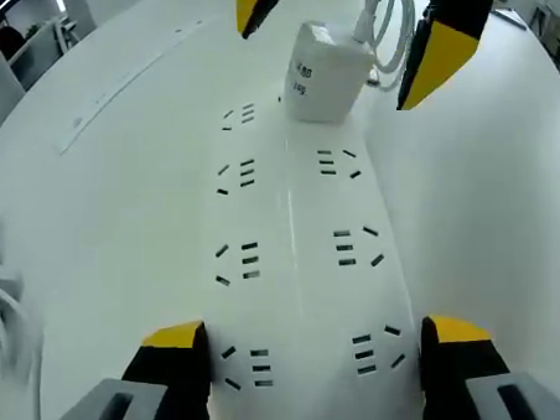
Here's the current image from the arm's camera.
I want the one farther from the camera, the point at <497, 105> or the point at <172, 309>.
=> The point at <497, 105>
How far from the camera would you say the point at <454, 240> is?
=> 5.0 in
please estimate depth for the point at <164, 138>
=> 7.5 in
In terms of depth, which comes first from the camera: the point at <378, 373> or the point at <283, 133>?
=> The point at <378, 373>
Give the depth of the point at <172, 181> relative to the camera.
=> 6.7 in
